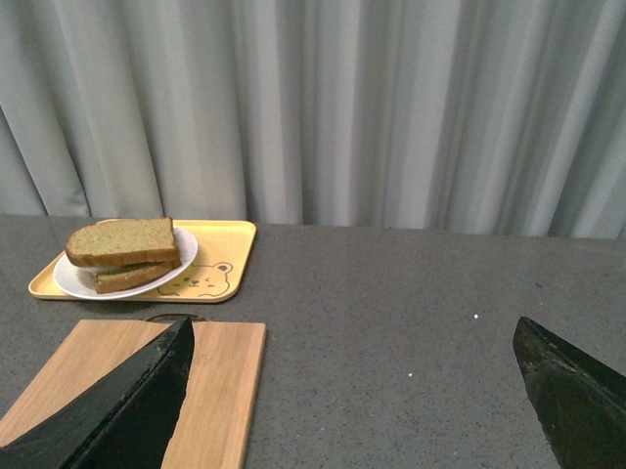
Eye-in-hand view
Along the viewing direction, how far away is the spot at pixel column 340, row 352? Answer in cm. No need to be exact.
46 cm
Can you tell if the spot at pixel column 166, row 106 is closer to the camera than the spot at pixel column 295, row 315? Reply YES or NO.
NO
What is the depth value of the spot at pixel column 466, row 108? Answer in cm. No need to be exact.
66 cm
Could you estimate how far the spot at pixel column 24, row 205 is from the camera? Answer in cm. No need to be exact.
77 cm
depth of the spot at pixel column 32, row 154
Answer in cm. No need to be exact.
69 cm
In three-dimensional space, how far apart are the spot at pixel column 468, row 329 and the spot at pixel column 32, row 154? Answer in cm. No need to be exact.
78 cm
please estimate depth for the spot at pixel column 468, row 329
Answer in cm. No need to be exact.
50 cm
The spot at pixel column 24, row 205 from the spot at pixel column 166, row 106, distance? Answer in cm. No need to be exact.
39 cm
